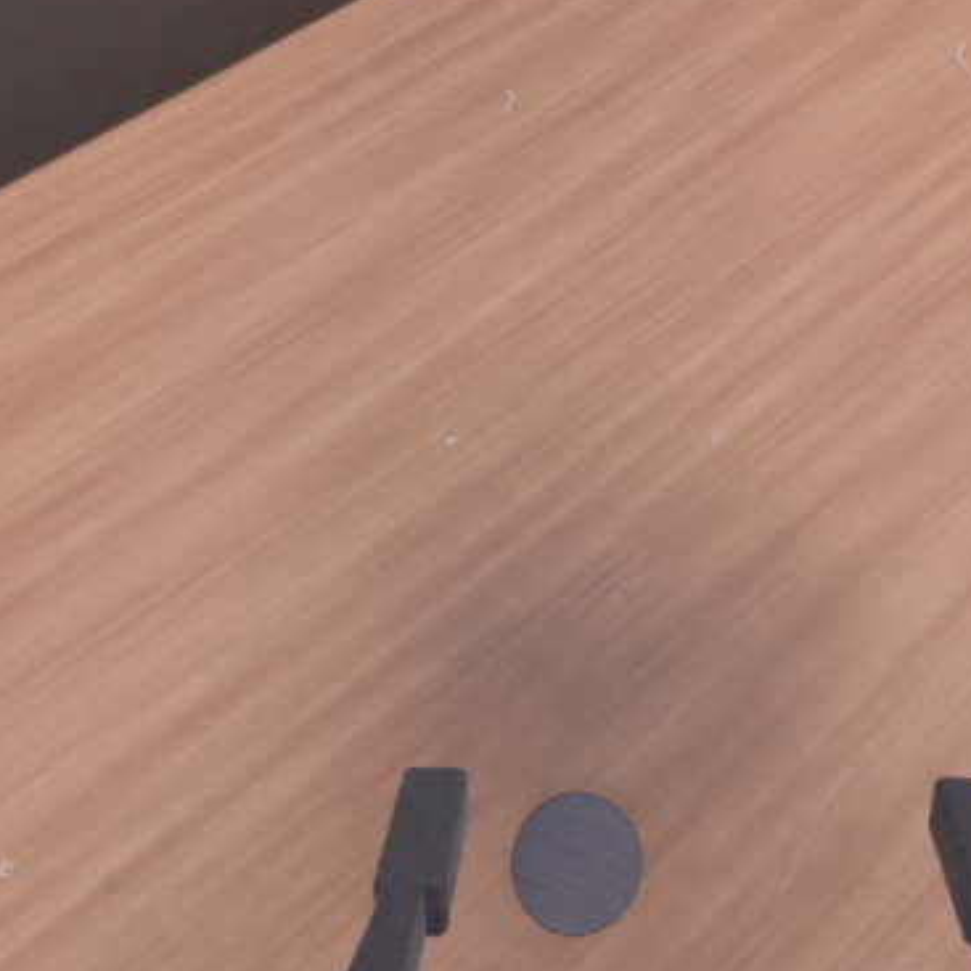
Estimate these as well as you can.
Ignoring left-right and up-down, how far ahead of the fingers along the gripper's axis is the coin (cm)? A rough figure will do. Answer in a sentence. Moving straight along its axis, the tool tip reaches the level of the coin after 2 cm.
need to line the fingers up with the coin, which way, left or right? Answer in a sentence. Relative to the gripper, the coin is on the left.
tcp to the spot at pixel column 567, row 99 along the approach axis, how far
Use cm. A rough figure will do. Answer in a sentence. Only counting the approach direction, the spot at pixel column 567, row 99 is forward of the fingertip plane by 13 cm.
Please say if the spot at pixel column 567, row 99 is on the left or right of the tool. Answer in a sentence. The spot at pixel column 567, row 99 is positioned to the gripper's left.
